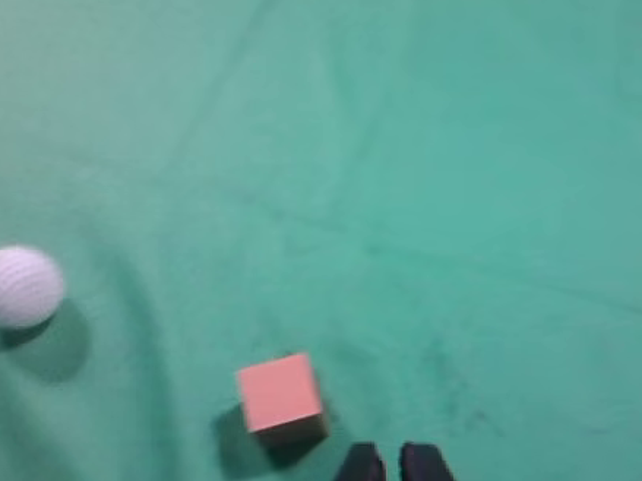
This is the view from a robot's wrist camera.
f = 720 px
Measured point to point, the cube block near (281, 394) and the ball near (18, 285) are 5 in apart.
